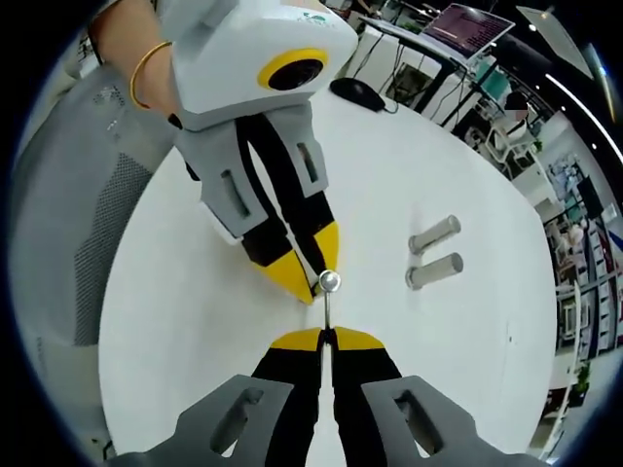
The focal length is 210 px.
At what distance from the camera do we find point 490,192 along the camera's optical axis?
35.9 cm

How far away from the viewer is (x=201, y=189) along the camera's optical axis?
0.085 metres

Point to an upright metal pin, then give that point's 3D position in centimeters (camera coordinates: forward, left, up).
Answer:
(329, 282), at (11.8, -0.5, -2.6)

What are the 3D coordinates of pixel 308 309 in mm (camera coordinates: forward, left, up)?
(169, 12, -62)

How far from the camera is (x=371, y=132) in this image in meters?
0.291

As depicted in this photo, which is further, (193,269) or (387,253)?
(387,253)

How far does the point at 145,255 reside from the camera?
142 mm

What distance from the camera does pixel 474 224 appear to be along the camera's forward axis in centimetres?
28.4

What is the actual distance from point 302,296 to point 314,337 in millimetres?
37

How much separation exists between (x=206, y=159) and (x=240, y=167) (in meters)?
0.019

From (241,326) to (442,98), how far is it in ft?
6.985

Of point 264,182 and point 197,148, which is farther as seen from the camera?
point 264,182

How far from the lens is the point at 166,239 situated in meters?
0.154

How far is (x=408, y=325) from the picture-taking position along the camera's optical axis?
0.610 feet

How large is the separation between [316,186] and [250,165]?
4.3 cm

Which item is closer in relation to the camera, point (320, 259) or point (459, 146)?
point (320, 259)

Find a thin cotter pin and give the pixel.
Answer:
[328,309]

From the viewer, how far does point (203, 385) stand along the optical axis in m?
0.117

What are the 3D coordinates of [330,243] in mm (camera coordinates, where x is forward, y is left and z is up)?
(136, -6, -4)
